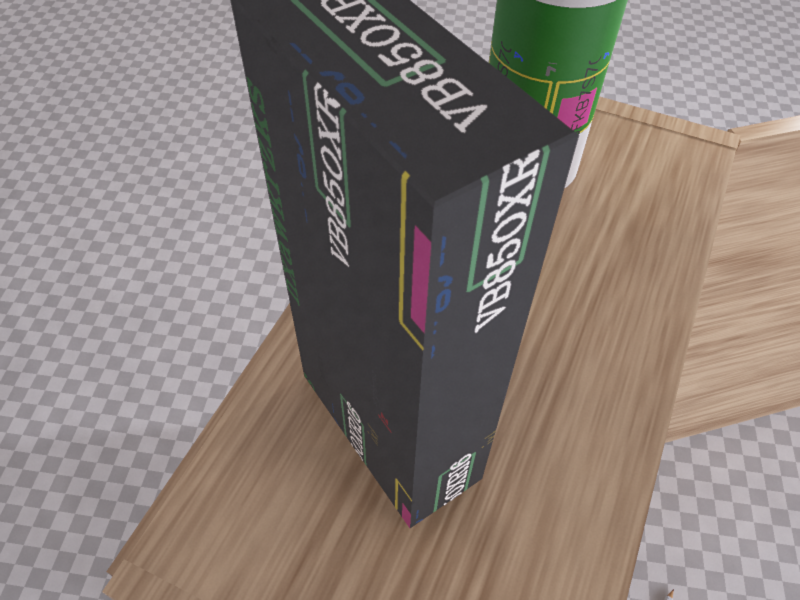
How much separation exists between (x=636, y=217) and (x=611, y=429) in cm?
13.4

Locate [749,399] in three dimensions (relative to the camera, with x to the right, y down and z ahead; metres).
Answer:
(0.408, 0.116, 0.807)

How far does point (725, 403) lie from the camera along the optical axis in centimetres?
79.5

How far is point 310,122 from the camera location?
0.537ft

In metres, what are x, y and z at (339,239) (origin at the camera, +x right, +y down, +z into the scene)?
(-0.016, -0.016, 0.185)

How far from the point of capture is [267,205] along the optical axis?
1082mm

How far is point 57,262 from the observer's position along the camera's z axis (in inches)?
39.74

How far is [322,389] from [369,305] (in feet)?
0.385

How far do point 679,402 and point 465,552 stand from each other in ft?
1.809

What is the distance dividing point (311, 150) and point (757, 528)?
812 millimetres

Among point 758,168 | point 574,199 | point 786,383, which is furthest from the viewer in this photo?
point 786,383

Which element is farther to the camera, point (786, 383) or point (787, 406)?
point (787, 406)

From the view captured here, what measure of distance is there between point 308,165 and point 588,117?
225mm

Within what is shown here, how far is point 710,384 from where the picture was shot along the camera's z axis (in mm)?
733

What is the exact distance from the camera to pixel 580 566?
0.272 metres

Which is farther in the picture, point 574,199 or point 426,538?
point 574,199

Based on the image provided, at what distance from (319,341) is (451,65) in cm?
13.3

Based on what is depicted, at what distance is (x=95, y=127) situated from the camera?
1.186m

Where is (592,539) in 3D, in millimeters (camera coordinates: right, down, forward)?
(77, 96, 278)

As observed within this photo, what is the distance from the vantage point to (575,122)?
1.161ft

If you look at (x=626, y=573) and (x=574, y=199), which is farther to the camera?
(x=574, y=199)

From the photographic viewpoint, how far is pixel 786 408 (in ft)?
2.865

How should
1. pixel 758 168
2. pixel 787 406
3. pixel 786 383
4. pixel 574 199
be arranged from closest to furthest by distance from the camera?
pixel 574 199, pixel 758 168, pixel 786 383, pixel 787 406
